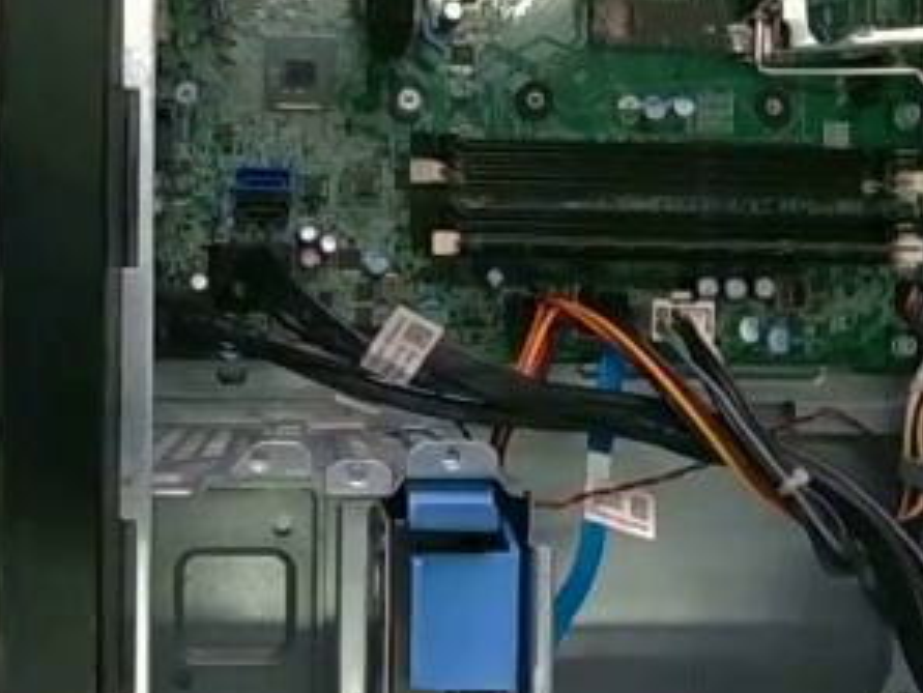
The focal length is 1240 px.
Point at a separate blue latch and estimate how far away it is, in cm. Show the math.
Location: (464, 557)
Edges: (466, 486), (466, 691)
Apparent size = 691 - 486 = 205 px
Actual size ≈ 4.0 cm
Distance from the camera = focal length * actual size / apparent size = 1240 * 4.0 / 205 = 24.2 cm
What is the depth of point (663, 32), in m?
0.38
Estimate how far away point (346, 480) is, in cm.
23.1
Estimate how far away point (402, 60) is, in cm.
37.3
